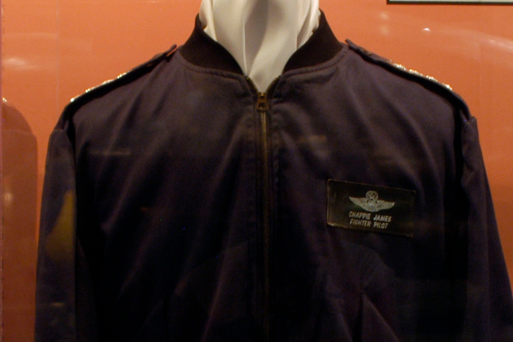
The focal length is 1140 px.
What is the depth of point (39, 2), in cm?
132.7
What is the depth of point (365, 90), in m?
1.307
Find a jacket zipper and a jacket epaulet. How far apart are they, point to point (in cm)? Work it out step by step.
Jacket zipper: pixel (265, 254), depth ≈ 126.0 cm
Jacket epaulet: pixel (413, 76), depth ≈ 132.6 cm
Gap across the image ≈ 27.2 cm
Depth gap = 132.6 − 126.0 = 6.6 cm
Distance = √(gap across the image² + depth gap²) = √(27.2² + 6.6²) = 28.0 cm
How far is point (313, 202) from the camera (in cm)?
126.7
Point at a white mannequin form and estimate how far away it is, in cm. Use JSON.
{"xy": [261, 16], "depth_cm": 128.4}
